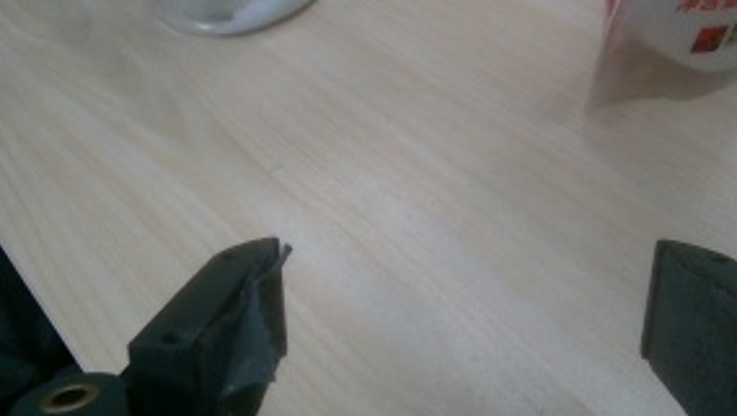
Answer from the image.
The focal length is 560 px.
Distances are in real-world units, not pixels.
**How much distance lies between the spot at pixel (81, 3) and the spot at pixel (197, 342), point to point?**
0.238 metres

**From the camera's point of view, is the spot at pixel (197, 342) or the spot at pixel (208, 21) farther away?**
The spot at pixel (208, 21)

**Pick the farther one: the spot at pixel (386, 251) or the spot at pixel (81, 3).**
The spot at pixel (81, 3)

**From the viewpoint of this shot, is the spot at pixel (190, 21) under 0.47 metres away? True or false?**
True

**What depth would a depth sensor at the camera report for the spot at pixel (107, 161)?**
0.195 metres

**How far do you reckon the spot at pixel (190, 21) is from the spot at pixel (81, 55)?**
0.046 metres

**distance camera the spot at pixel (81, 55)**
0.233 metres

